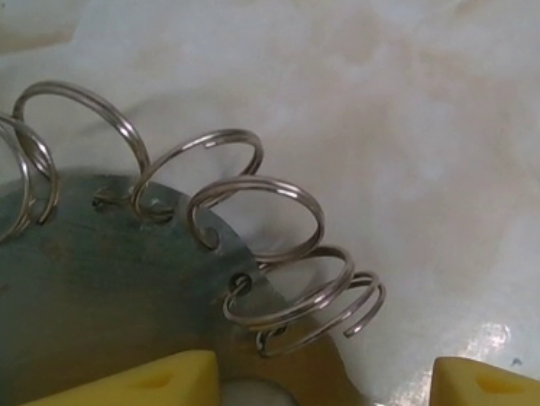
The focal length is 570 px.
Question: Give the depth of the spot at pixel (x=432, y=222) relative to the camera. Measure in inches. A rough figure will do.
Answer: 5 inches

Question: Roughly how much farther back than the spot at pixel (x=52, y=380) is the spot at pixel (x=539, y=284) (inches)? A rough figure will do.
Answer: 1 inch

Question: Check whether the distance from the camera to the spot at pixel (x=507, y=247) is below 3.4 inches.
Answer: no

